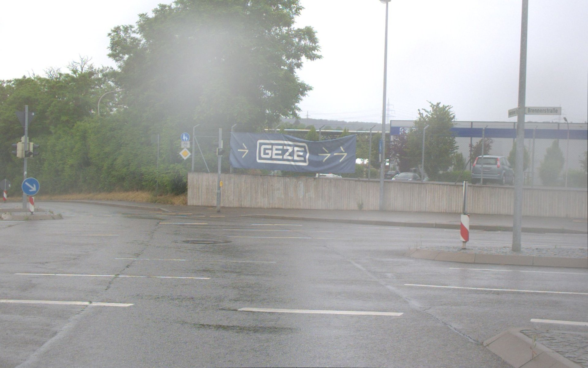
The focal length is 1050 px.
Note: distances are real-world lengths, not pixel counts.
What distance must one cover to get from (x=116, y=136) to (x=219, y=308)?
2443 inches

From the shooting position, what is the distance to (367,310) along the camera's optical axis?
38.3 feet

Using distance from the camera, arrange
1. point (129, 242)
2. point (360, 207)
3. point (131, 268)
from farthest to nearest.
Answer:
point (360, 207), point (129, 242), point (131, 268)

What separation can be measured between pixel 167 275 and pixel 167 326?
548 cm

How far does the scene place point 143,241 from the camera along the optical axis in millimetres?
22898

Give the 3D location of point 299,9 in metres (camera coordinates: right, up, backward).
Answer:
(0.36, 8.17, -50.54)

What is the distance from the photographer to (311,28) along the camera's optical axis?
5094cm

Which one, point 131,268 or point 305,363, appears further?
point 131,268

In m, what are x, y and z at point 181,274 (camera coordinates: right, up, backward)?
(-1.67, -1.41, -15.77)

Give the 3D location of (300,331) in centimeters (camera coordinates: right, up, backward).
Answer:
(8, -144, -1007)

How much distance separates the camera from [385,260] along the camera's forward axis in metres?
18.5

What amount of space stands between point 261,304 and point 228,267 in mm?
5042

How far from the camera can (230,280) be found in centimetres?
1490

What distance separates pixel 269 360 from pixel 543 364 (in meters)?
2.13

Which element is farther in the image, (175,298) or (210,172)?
(210,172)

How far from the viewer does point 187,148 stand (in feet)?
172

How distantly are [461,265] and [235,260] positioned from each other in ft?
12.9

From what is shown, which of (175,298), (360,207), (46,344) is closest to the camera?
(46,344)

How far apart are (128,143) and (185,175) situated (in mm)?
19746

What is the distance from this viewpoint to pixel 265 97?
50661mm

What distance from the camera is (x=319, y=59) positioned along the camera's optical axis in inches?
1985

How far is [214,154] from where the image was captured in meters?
48.9

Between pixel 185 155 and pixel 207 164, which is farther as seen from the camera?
pixel 185 155
